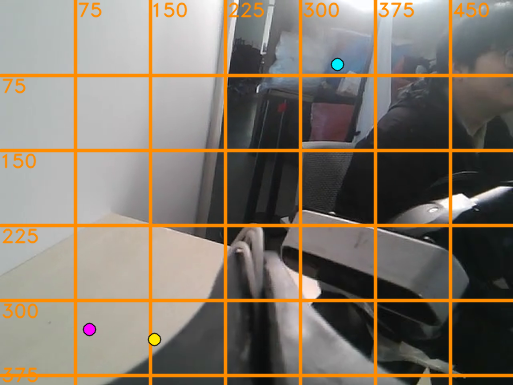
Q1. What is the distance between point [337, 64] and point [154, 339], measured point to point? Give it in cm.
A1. 313.8

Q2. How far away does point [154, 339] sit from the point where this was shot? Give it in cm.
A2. 58.7

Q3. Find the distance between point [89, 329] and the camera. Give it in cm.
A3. 58.6

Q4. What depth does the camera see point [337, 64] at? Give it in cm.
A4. 336.8

